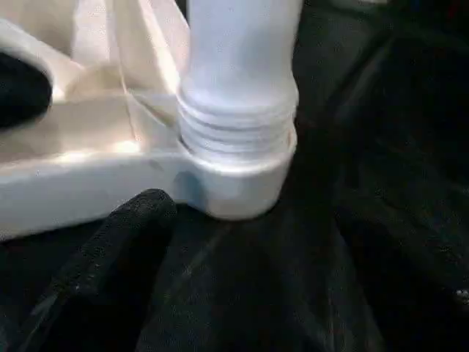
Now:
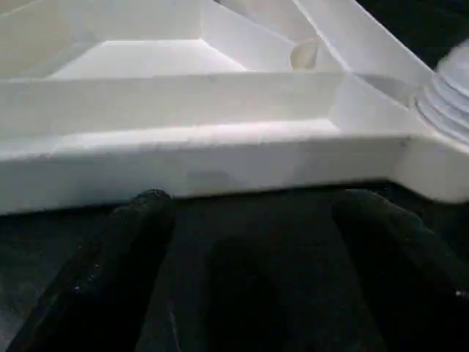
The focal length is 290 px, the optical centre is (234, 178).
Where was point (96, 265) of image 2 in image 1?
on the gripper
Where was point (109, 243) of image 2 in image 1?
on the gripper
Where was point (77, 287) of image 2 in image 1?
on the gripper
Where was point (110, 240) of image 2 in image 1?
on the gripper
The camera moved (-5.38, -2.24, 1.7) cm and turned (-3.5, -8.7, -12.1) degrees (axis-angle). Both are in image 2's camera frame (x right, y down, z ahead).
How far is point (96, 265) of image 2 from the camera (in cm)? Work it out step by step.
Same point in image 1: it moves with the camera, so can't triangulate
Depth ≈ 6.2 cm
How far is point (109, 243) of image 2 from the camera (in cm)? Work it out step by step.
Same point in image 1: it moves with the camera, so can't triangulate
Depth ≈ 6.8 cm
